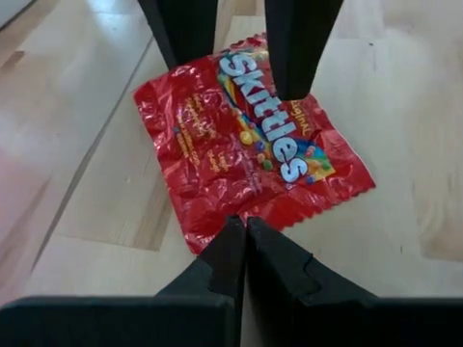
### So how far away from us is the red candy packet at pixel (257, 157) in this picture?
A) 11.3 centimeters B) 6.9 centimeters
A) 11.3 centimeters

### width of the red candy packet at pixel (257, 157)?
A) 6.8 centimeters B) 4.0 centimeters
A) 6.8 centimeters

